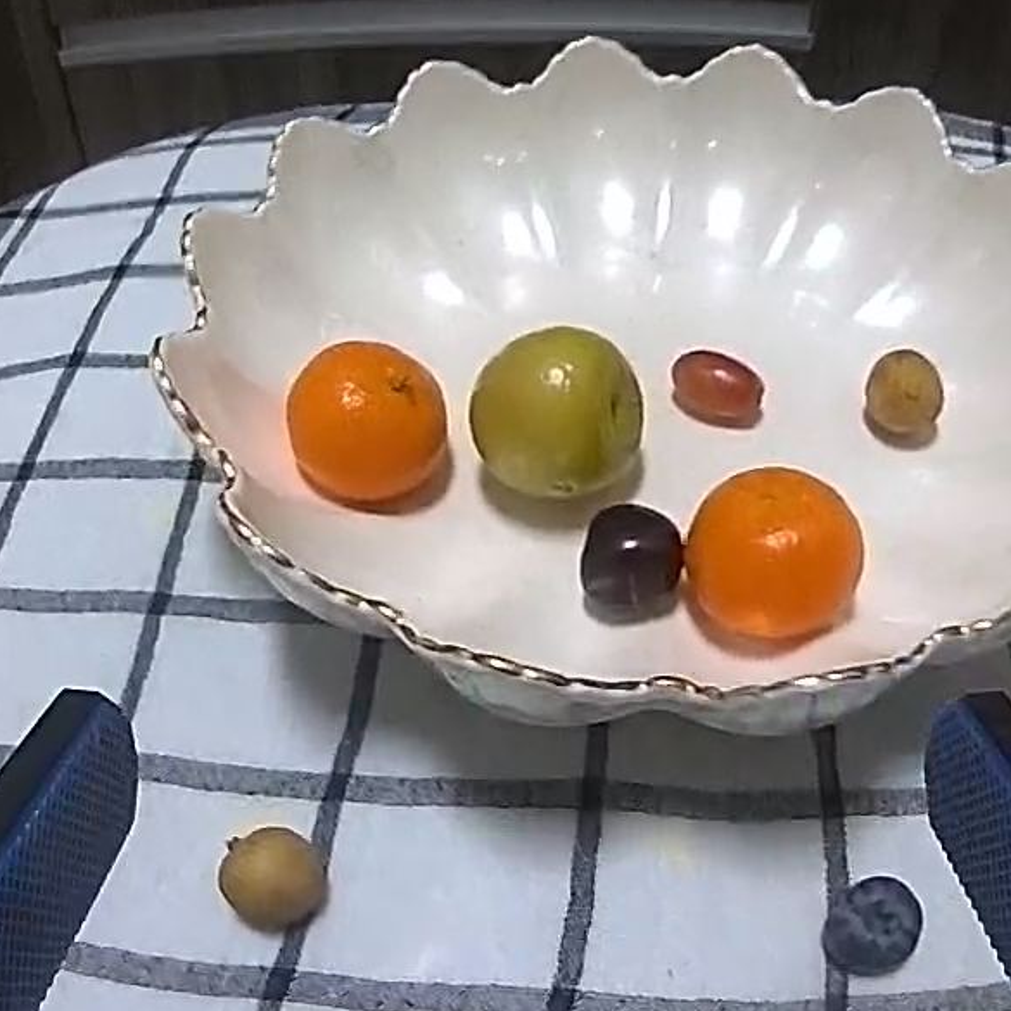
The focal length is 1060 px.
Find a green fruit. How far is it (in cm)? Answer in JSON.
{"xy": [553, 412], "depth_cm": 27.8}
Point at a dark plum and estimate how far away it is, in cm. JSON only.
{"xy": [631, 559], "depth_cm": 26.5}
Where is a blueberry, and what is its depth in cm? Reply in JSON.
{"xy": [873, 921], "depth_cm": 20.2}
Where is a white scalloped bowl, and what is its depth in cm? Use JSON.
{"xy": [648, 204], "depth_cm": 39.5}
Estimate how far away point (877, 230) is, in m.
0.365
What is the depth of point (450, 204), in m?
0.379
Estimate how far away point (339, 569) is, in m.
0.262
